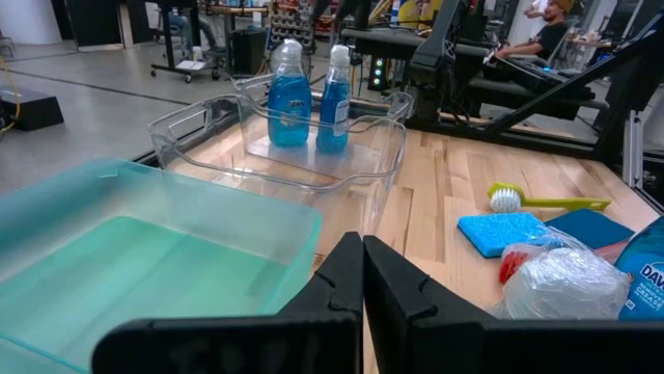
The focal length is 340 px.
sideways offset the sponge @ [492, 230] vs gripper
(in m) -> 0.177 meters to the right
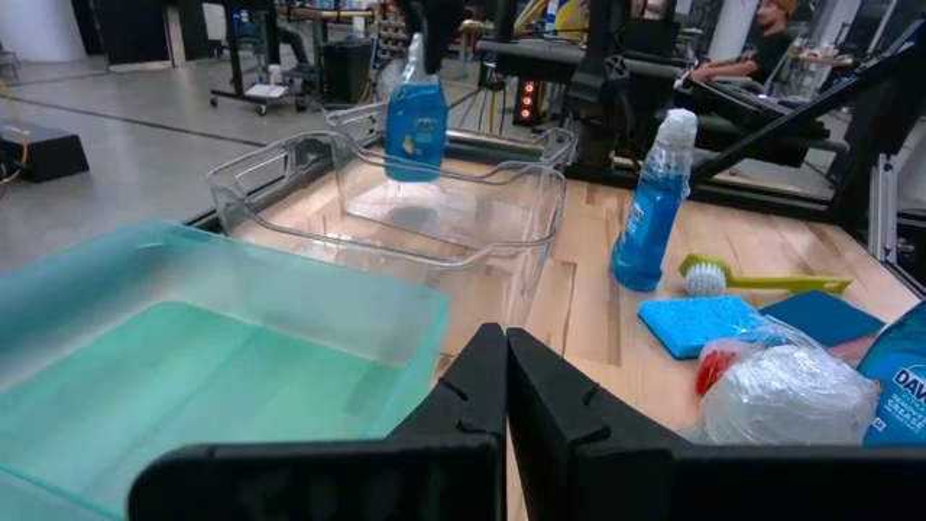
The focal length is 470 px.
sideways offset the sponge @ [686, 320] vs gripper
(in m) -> 0.177 meters to the right
